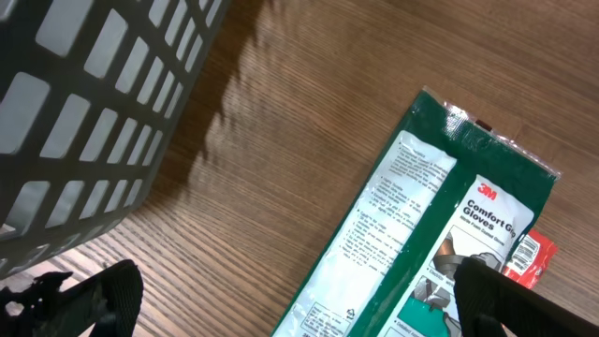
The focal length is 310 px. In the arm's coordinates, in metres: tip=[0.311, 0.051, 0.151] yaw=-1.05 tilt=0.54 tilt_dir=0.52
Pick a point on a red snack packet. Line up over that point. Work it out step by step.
Red snack packet: at (525, 268)
Where the gripper would land: (298, 226)
Gap right in the image ≈ 0.188 m
Gap up in the image ≈ -0.032 m
Image right, in the arm's axes = (cos(yaw), sin(yaw)) = (cos(-1.05), sin(-1.05)) = (0.498, -0.867)
Image up, in the arm's axes = (-sin(yaw), cos(yaw)) = (0.867, 0.498)
Move = gap right × image right + gap up × image up = 0.188 × (0.498, -0.867) + (-0.032) × (0.867, 0.498) = (0.066, -0.179) m
Goal = tip + move = (0.311, 0.051) + (0.066, -0.179) = (0.377, -0.128) m
Distance to move = √(0.066² + (-0.179)²) = 0.191 m
Lined up before the move (within 0.02 m)? 0.191 ≥ 0.02, so no
